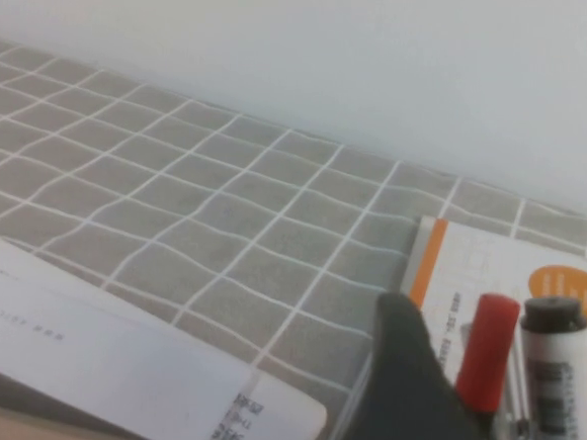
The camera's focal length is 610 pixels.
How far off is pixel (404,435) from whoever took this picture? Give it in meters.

Roughly 0.065 meters from the viewpoint.

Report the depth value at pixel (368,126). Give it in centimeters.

It's 49.2 centimeters away.

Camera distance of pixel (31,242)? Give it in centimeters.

Its depth is about 35.7 centimeters.

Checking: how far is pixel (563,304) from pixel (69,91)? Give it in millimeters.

About 484 millimeters, straight-line.

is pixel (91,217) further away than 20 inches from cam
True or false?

false

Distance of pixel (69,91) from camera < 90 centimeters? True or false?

true

